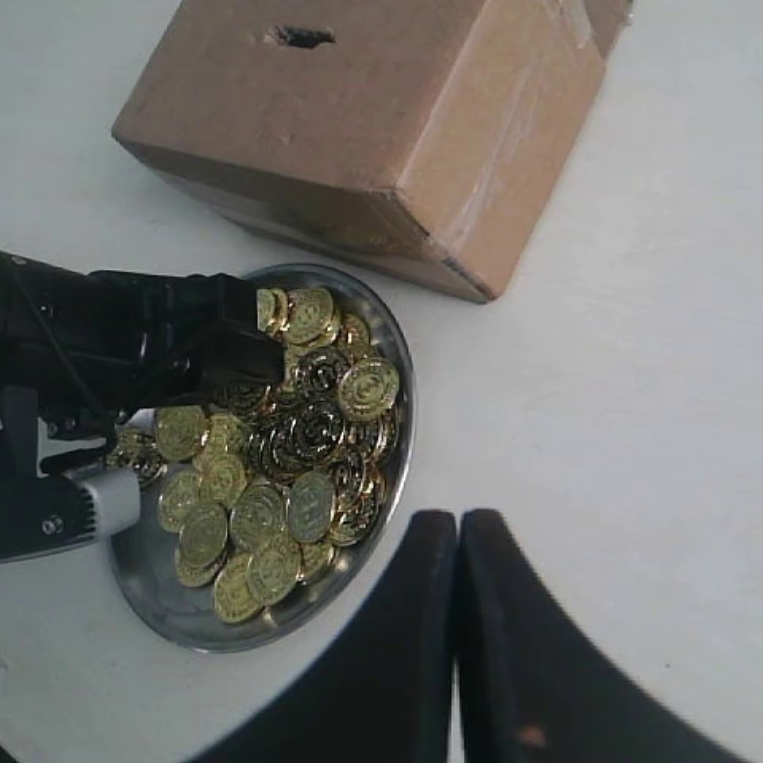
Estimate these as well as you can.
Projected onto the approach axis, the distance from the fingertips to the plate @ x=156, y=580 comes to 0.246 metres.
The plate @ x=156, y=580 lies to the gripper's left.
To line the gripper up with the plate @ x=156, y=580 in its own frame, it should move 0.153 metres to the left and 0.185 metres down.
